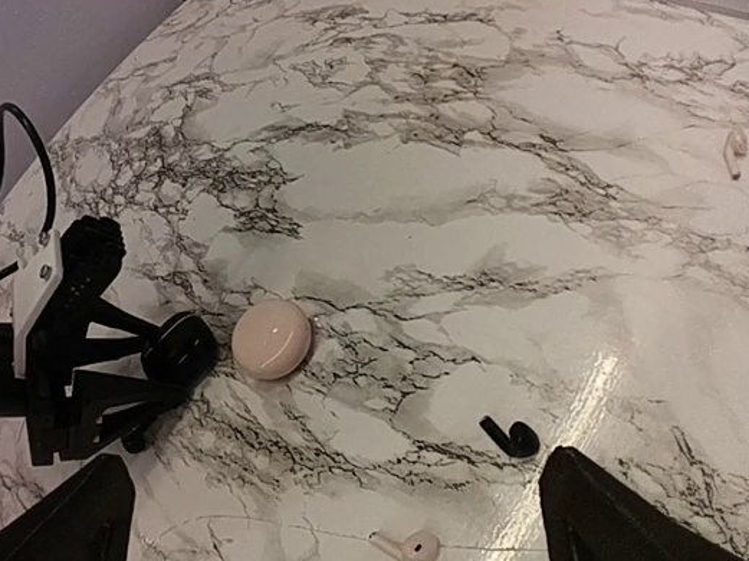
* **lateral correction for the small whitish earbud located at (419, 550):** right
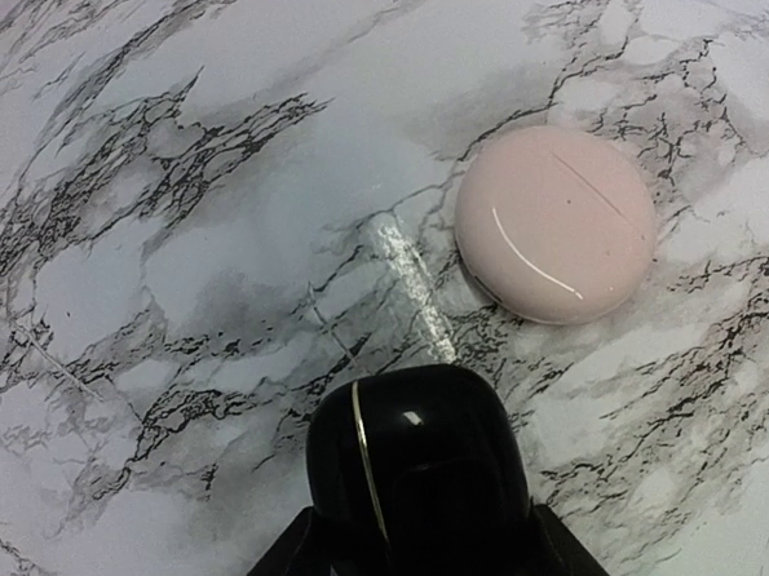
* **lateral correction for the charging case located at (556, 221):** right
